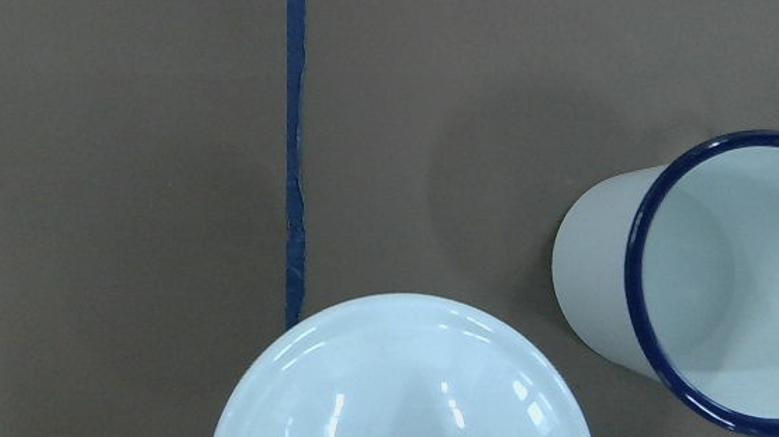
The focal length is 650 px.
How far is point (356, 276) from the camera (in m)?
0.328
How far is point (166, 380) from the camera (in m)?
0.318
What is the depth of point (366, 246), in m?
0.329
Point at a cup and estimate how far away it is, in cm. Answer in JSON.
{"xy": [685, 257], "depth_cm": 33.2}
